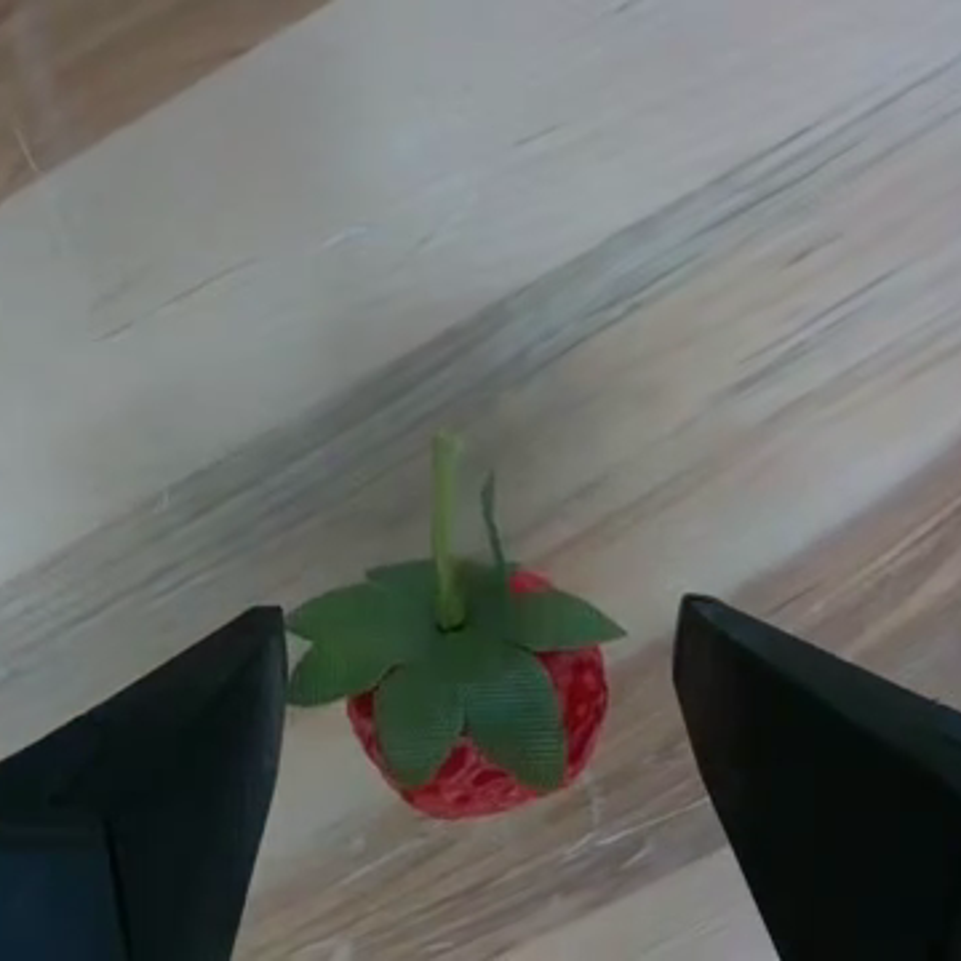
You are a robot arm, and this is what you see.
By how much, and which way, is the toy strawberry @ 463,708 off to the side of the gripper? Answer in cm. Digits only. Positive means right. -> -0.2
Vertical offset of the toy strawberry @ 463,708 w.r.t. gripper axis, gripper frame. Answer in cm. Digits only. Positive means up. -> -0.5
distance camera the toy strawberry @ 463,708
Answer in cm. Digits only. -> 10.4
